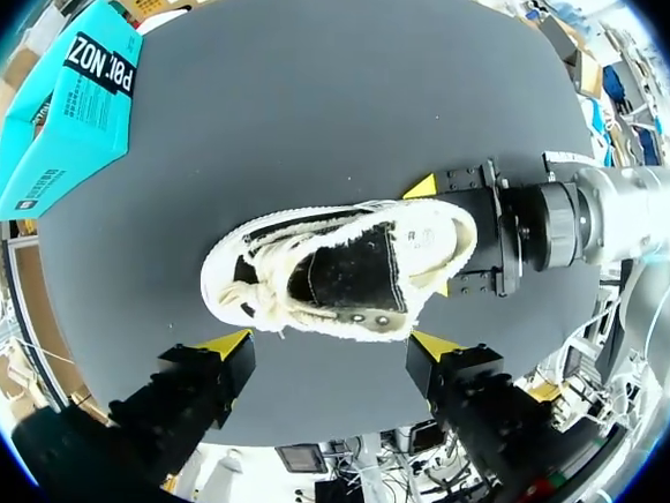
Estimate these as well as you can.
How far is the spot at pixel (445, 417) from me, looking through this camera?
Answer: 65 mm.
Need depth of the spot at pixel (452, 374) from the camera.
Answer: 69 mm.
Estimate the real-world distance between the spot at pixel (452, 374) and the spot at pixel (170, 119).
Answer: 340 mm.
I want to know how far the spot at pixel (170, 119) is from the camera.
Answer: 210 mm.
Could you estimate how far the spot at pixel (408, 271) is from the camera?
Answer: 223 mm.
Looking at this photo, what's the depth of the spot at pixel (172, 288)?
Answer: 237 mm.
